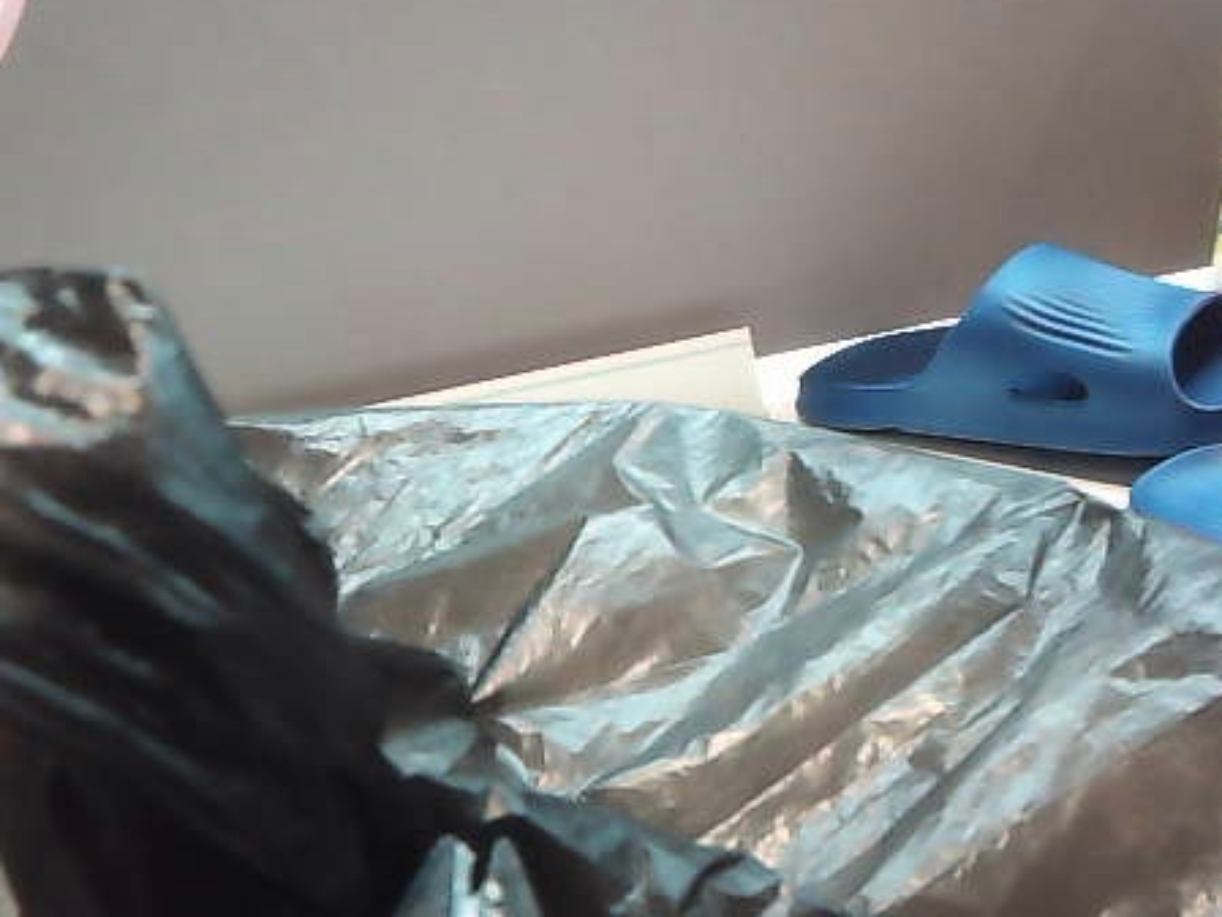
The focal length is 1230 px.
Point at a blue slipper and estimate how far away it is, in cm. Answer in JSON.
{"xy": [1084, 355], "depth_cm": 55.2}
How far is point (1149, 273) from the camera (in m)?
0.732
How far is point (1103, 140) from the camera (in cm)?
70.4
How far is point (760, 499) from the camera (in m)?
0.203
